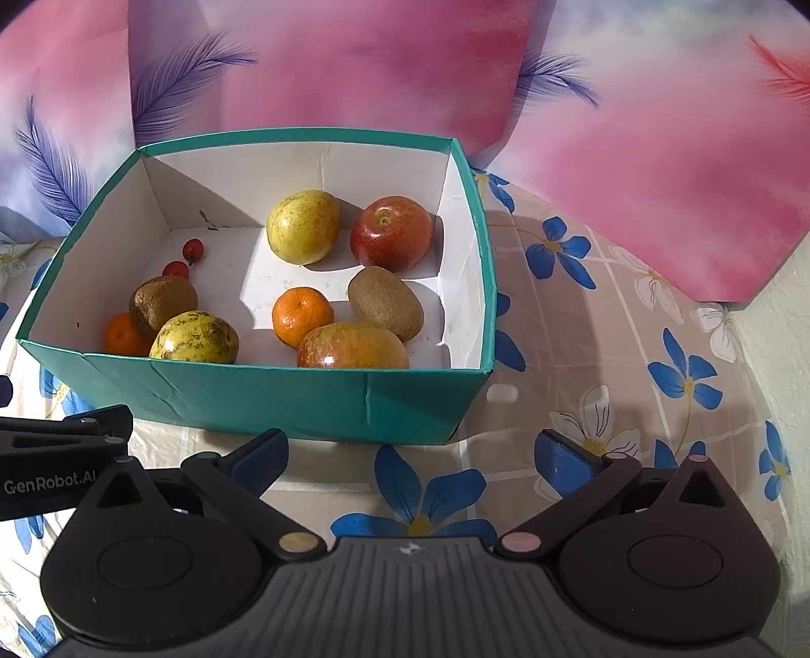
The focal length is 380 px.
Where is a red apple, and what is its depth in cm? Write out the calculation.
Location: (392, 234)
Opposite edges: (354, 224), (431, 241)
Apparent size = √((431 − 354)² + (241 − 224)²) = 79 px
Actual size ≈ 6.6 cm
Distance from the camera = focal length × actual size ÷ apparent size = 380 × 6.6 ÷ 79 = 31.7 cm
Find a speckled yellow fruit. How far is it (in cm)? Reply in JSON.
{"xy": [305, 222], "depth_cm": 27.7}
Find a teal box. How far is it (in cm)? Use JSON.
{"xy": [212, 188], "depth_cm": 29.4}
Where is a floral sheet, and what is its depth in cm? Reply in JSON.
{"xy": [606, 355], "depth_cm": 30.8}
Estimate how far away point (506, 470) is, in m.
0.244
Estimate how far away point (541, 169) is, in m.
0.392
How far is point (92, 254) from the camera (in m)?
0.212
